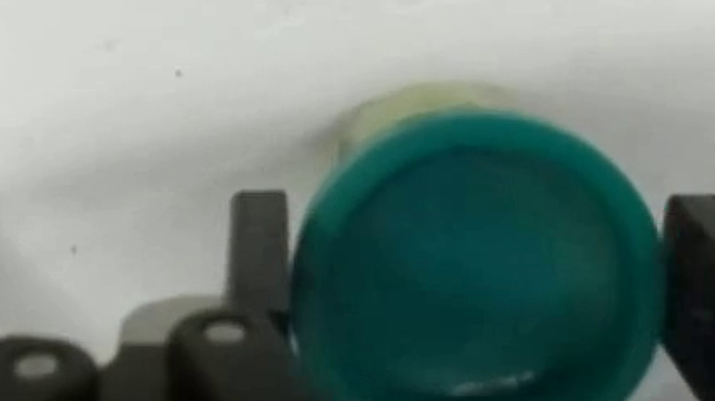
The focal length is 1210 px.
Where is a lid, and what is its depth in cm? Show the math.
Location: (478, 276)
Endpoints: (329, 179), (633, 388)
Size in pixels = sqrt((633 - 329)^2 + (388 - 179)^2) = 369 px
Real size: about 5.1 cm
Distance from the camera = focal length * real size / size in pixels = 1210 * 5.1 / 369 = 16.7 cm
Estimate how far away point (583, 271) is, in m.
0.171
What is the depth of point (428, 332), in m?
0.175
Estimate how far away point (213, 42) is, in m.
0.219
